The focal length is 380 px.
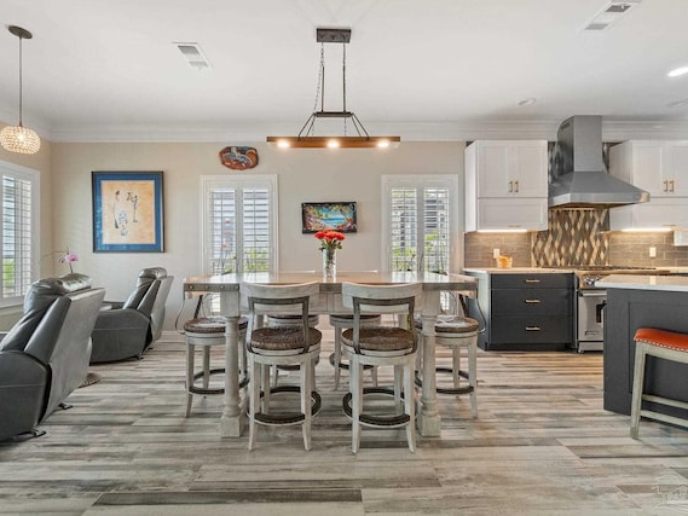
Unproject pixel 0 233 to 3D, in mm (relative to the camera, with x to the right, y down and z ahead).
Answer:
(-3943, -276, 4202)

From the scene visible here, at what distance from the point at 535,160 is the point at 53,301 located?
5.15 meters

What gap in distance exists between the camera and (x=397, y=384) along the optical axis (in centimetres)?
260

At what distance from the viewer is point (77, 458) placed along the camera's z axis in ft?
7.11

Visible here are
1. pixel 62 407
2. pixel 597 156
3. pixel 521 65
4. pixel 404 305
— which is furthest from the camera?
pixel 597 156

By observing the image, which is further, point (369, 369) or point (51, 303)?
point (369, 369)

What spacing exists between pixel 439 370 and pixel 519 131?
11.9 feet

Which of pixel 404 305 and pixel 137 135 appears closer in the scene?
pixel 404 305

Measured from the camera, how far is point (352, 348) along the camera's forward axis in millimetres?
2299

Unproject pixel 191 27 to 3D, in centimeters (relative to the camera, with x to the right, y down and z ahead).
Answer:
(-118, -179, 288)

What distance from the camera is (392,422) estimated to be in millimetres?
2293

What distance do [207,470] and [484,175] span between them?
14.3 ft

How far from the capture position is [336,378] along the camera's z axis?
330 cm

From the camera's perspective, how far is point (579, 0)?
266cm

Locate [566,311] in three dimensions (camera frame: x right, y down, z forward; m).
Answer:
(2.63, 0.63, 4.55)

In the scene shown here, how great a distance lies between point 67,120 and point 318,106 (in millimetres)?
3316

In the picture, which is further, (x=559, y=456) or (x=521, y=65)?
(x=521, y=65)

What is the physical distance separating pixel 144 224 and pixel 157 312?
1344mm

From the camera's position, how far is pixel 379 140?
3012 millimetres

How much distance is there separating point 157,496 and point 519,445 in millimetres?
2090

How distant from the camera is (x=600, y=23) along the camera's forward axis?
9.58 ft

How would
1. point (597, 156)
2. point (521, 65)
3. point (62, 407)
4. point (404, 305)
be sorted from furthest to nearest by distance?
point (597, 156) > point (521, 65) > point (62, 407) > point (404, 305)

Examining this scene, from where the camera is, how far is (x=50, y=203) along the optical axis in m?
4.99
